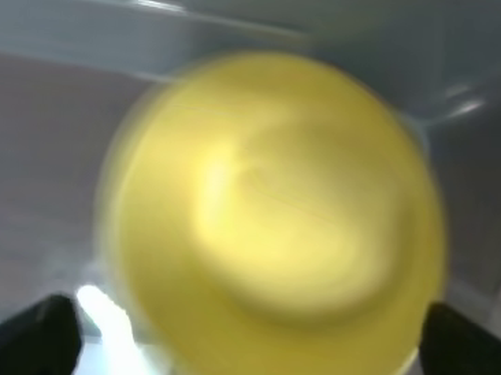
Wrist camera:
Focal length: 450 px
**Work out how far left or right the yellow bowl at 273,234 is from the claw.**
Right 0.4 in

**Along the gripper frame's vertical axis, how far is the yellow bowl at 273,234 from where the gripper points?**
Down 1.0 in

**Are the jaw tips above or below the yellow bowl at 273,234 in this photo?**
Below

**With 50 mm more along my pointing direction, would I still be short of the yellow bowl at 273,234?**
Yes

